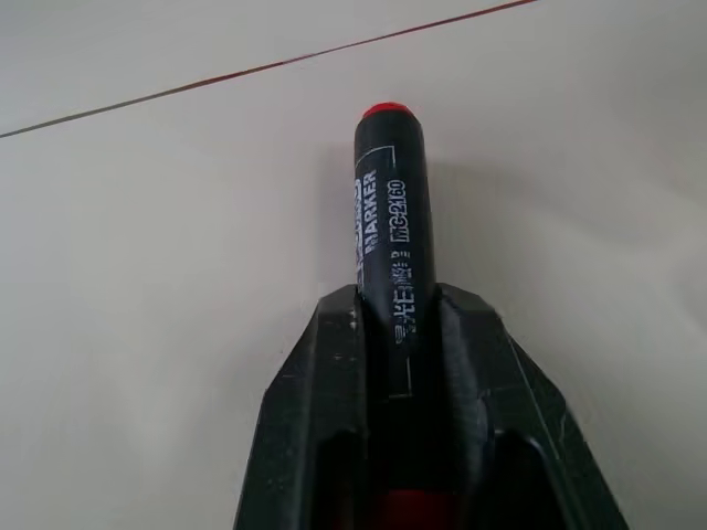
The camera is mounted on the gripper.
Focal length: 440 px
### distance camera the spot at (328,74)
Report lengths in cm. Reply in plain English.
Around 15 cm.

### What's the depth of the red marker at (392,237) in this frame in cm? Reply in plain English.
Depth: 9 cm.

### the spot at (251,254) or the spot at (298,362) nearer to camera
Reply in plain English.
It's the spot at (298,362).

### What's the spatial distance between the spot at (224,321) and the red marker at (392,237) in cm? Reply in plain English.
That's roughly 4 cm.

